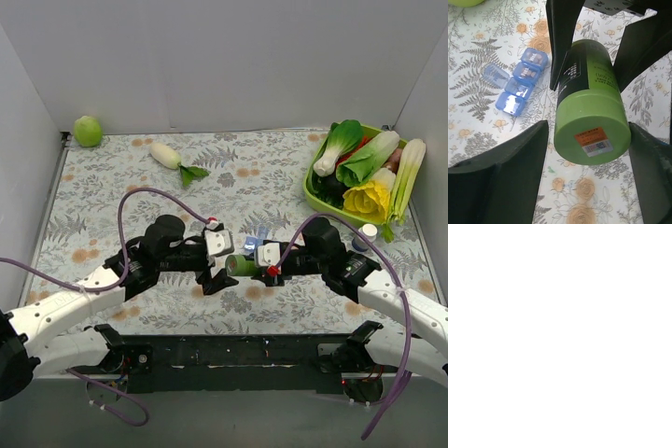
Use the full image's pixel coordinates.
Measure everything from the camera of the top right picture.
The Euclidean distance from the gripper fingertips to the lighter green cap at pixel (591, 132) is 1 inch.
